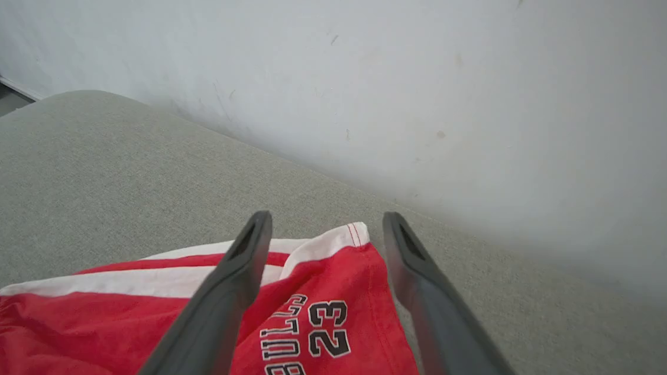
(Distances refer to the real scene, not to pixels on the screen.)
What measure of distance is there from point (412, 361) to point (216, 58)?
47.3 cm

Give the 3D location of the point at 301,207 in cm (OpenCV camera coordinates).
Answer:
(-3.4, 2.1, 31.1)

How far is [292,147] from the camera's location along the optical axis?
491 millimetres

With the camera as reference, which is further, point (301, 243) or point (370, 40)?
point (370, 40)

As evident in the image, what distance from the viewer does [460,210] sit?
40.2cm

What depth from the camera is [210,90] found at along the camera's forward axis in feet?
1.66

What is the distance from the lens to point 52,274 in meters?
0.23

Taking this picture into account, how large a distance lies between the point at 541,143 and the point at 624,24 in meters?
0.12

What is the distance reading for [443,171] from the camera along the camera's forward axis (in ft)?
1.24

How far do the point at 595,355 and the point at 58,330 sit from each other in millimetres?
386

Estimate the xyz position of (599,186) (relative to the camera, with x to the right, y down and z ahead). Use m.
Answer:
(0.275, -0.001, 0.298)

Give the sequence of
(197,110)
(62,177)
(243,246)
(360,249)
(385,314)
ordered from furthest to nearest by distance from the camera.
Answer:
(197,110), (62,177), (360,249), (385,314), (243,246)

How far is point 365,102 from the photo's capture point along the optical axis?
370mm

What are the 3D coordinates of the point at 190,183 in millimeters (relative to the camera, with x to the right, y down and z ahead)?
(-161, -5, 323)

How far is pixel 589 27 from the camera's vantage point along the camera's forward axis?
22.7cm

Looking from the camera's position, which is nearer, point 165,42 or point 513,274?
point 513,274

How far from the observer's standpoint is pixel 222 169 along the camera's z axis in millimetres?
346

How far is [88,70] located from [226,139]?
0.59m

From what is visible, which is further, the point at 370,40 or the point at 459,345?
the point at 370,40

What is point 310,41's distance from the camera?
0.35 meters

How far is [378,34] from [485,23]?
103 millimetres

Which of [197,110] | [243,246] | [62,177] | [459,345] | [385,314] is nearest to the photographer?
[459,345]

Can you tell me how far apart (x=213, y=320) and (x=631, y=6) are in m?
0.33
